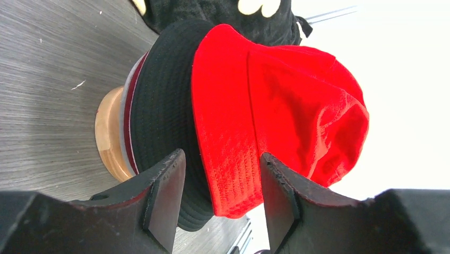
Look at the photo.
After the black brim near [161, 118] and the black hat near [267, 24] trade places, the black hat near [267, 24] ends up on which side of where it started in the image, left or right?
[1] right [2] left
[2]
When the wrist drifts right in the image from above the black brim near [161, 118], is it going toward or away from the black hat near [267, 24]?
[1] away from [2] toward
[2]
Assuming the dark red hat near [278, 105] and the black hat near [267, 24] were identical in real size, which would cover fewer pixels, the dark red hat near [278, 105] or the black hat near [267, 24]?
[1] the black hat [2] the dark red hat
[1]
